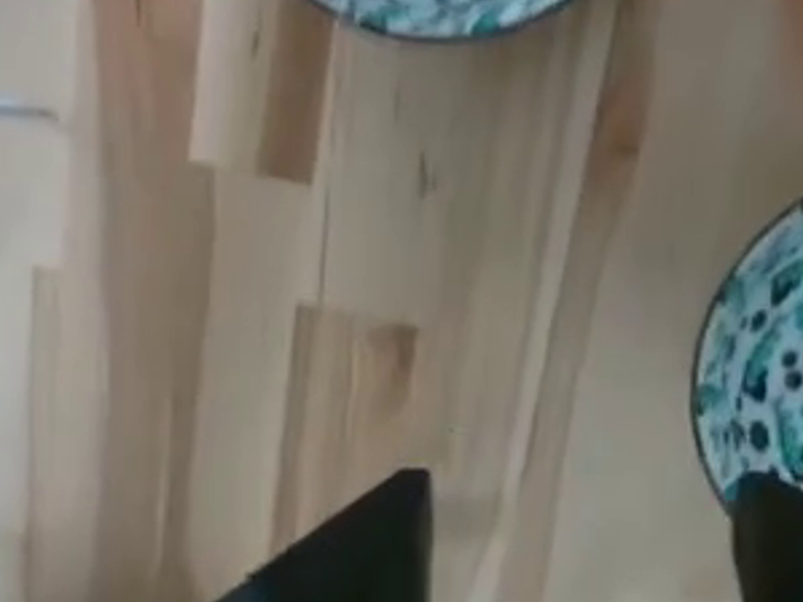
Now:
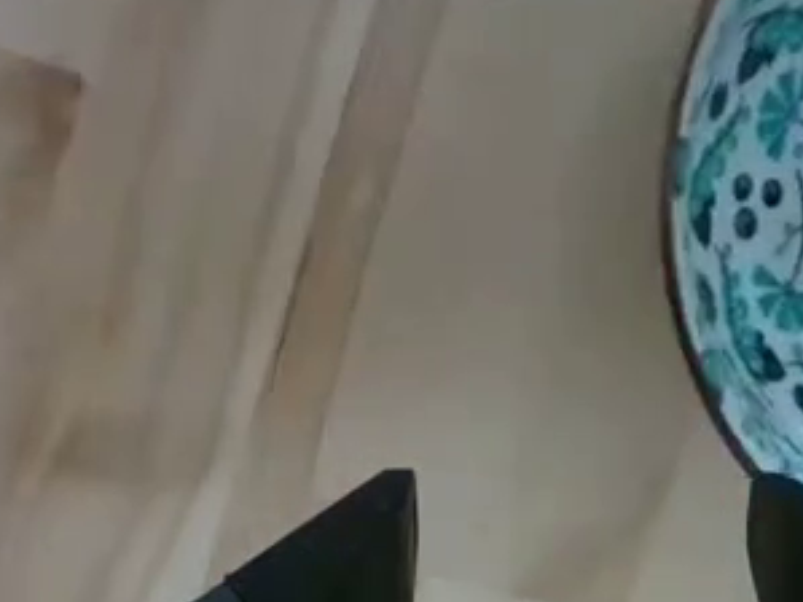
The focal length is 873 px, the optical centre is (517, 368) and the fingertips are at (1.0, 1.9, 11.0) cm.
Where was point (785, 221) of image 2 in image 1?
out of view
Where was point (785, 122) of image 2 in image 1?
out of view
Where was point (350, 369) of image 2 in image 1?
[568, 469]
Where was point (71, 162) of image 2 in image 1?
[416, 372]
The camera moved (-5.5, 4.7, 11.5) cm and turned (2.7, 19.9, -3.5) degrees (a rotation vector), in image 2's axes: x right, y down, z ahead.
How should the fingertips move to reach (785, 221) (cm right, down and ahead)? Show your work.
Same point in image 1: out of view, so can't triangulate
Depth ≈ 17.1 cm
Right of the camera = (x − centre x) × depth / focal length = (785 − 517) × 17.1 / 873 = 5.2 cm
Down from the camera = (y − centre y) × depth / focal length = (221 − 368) × 17.1 / 873 = -2.9 cm
From the fingertips = (right, down, depth) − fingertips = (5.2, -2.9, 17.1) − (1.0, 1.9, 11.0) = (4.2, -4.8, 6.1) cm
Would closing now pinch that exact spot? no
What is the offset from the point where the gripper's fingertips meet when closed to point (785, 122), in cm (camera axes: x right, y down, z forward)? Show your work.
Same point in image 1: out of view, so can't triangulate
Depth ≈ 16.6 cm
Right of the camera = (x − centre x) × depth / focal length = (785 − 517) × 16.6 / 873 = 5.1 cm
Down from the camera = (y − centre y) × depth / focal length = (122 − 368) × 16.6 / 873 = -4.7 cm
From the fingertips = (right, down, depth) − fingertips = (5.1, -4.7, 16.6) − (1.0, 1.9, 11.0) = (4.1, -6.6, 5.6) cm
Would closing now pinch that exact spot? no
